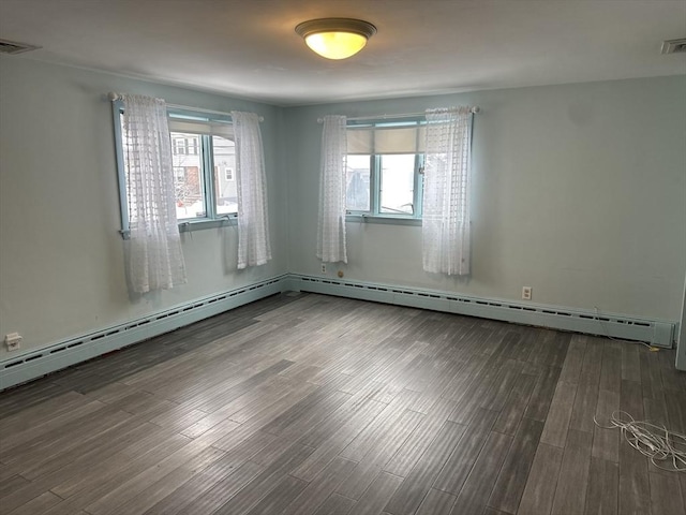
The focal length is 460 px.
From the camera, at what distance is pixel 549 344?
4.03 meters

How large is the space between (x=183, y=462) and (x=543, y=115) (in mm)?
4007

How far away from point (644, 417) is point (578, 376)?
2.01 feet

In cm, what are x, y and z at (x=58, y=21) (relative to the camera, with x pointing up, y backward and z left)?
(121, -235, 146)

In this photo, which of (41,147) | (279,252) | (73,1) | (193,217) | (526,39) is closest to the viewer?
(73,1)

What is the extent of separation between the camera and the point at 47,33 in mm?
2555

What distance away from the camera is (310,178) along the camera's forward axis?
221 inches

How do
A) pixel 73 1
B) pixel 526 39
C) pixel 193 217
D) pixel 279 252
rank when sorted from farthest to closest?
pixel 279 252
pixel 193 217
pixel 526 39
pixel 73 1

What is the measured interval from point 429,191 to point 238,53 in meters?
2.43

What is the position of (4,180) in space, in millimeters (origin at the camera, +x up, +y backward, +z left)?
(513, -3055, 2264)

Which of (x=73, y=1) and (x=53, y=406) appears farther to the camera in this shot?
(x=53, y=406)

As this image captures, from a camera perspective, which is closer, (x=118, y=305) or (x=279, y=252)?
(x=118, y=305)

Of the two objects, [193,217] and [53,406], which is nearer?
[53,406]

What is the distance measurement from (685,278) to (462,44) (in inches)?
103

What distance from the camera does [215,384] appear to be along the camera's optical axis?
3.28 metres

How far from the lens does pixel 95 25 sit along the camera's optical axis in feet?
7.90

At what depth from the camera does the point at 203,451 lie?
2.49 meters

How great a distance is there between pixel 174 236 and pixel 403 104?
2.69 metres

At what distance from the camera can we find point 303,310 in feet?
16.6

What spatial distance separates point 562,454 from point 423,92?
3417 mm

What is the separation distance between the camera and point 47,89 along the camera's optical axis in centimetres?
325

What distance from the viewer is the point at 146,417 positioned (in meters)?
2.83

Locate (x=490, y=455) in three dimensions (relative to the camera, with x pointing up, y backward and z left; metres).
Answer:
(-1.07, -2.46, -0.79)
